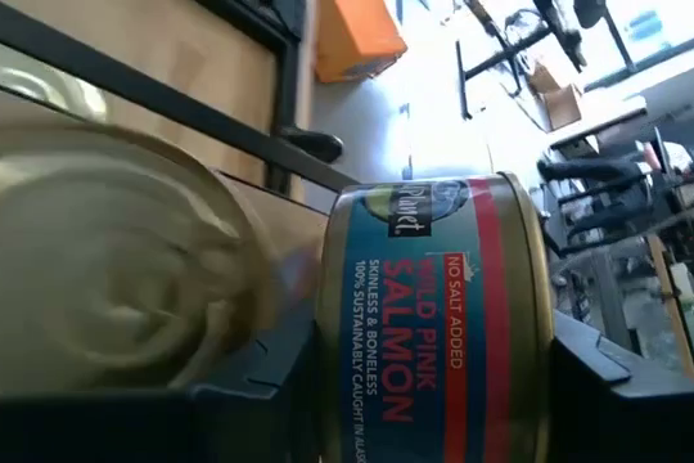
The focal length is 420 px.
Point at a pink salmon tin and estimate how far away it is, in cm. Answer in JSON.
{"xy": [431, 322], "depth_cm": 7.7}
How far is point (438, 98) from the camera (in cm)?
263.8
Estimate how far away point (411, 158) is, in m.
2.219
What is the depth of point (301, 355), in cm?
6.9
